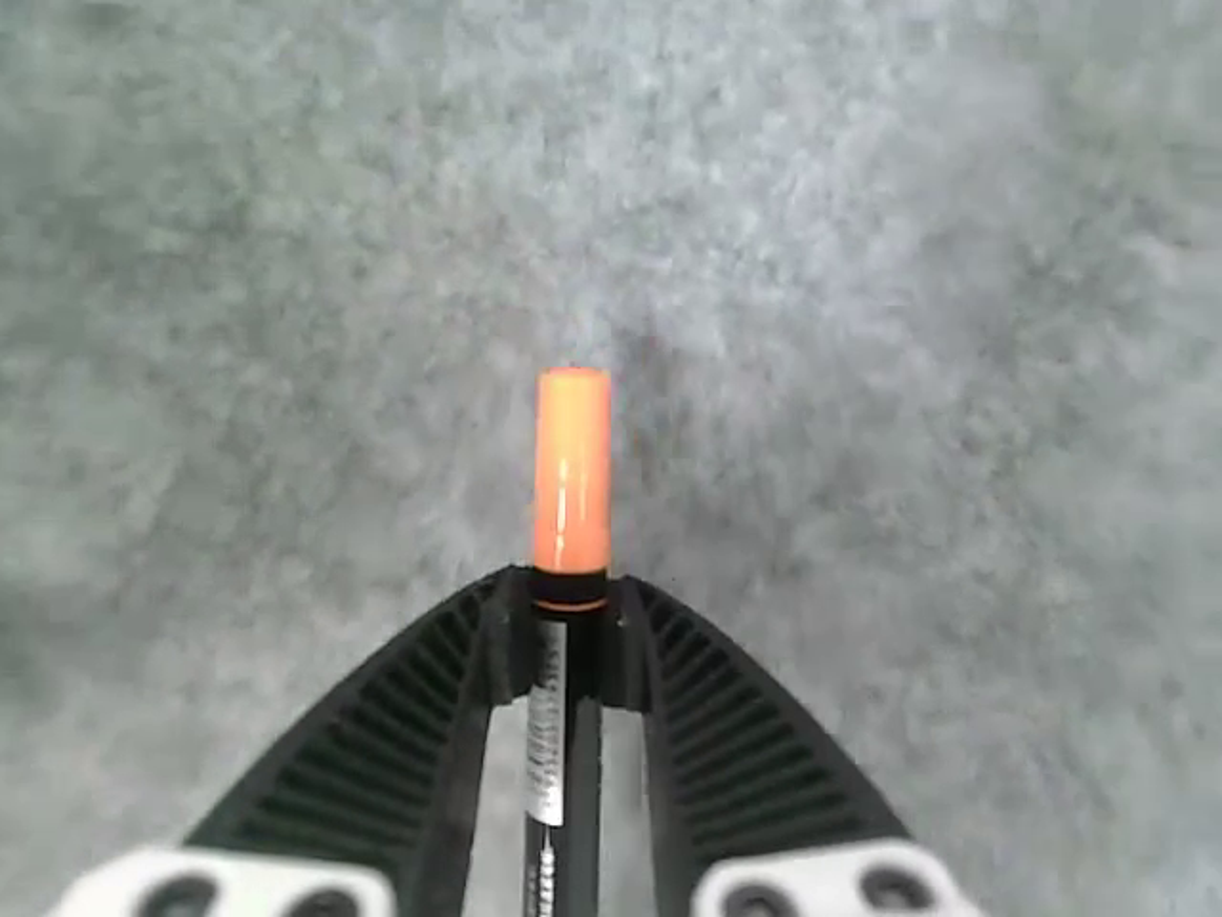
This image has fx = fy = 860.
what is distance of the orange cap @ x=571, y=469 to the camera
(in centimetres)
approximately 11.2 cm
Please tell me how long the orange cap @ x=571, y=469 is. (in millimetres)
approximately 27 mm
